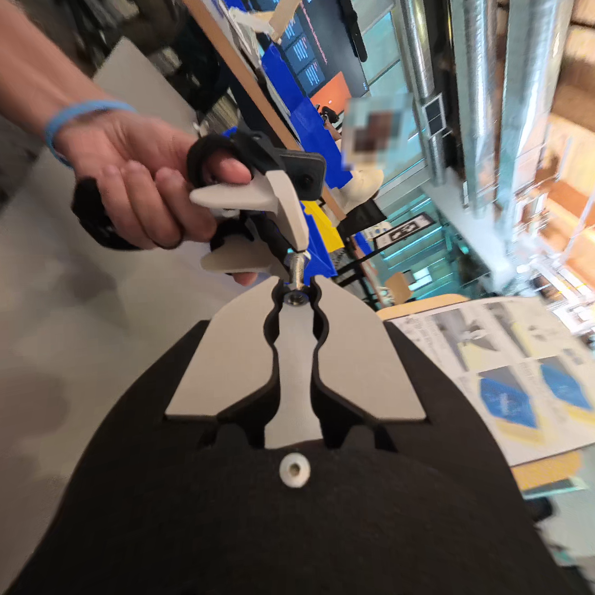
Let me check the distance from the nut seen at (293, 297) to pixel (1, 486). [inches] 7.0
depth of the nut seen at (293, 297)
[inches] 5.0
Estimate how far from the lens pixel (2, 325) is. [inches] 6.2
Pixel (322, 443) and pixel (491, 20): distance? [inches] 162.5
Camera-wise, pixel (569, 507) or pixel (1, 486), which is closer? pixel (1, 486)
Could you tell me how far apart pixel (569, 507) and pixel (2, 325) really are? [inches] 277.4
Is pixel (322, 443) less than 10 inches from the camera? nope
What's the range from the camera to pixel (212, 127)? [inches] 105.5
